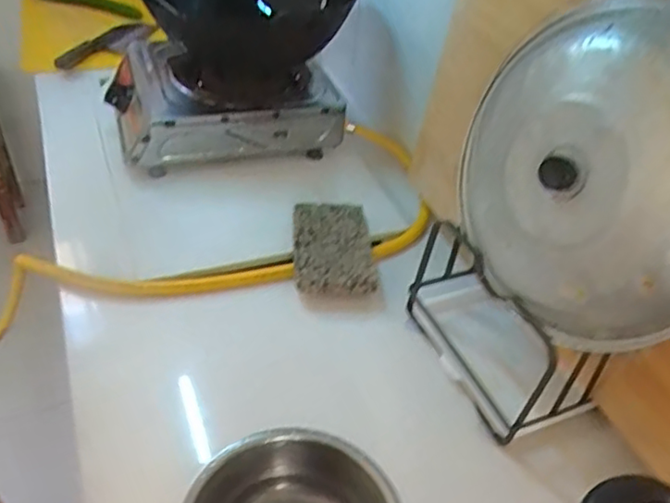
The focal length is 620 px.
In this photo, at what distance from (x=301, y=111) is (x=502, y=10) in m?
0.373

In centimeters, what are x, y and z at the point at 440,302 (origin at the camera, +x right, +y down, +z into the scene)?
(14.5, 7.0, 85.5)

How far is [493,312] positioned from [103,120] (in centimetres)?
76.4

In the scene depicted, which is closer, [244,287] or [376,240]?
[244,287]

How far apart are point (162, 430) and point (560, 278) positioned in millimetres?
585

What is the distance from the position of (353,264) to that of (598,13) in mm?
431

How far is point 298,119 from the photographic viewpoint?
1.044 m

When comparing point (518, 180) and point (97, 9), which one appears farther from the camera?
point (97, 9)

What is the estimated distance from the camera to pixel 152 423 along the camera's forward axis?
0.882 m

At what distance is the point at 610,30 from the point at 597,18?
0.025 m

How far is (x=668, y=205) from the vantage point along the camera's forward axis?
0.517 metres

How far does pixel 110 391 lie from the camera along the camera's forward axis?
2.862 feet

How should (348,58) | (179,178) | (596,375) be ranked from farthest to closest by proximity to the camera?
(348,58)
(179,178)
(596,375)

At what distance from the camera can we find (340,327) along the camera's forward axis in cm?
85.7

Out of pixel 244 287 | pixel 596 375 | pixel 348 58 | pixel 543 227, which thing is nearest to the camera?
pixel 543 227

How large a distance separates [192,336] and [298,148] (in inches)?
15.50

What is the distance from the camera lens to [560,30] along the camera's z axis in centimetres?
62.6

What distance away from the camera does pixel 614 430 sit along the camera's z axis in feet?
2.332

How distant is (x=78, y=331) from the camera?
0.844 metres

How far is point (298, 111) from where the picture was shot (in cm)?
103.9

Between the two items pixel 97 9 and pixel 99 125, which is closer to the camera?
pixel 99 125

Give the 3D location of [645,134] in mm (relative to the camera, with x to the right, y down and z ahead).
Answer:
(265, -100, 532)

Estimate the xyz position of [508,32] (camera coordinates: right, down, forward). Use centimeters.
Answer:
(22.9, -28.9, 82.4)
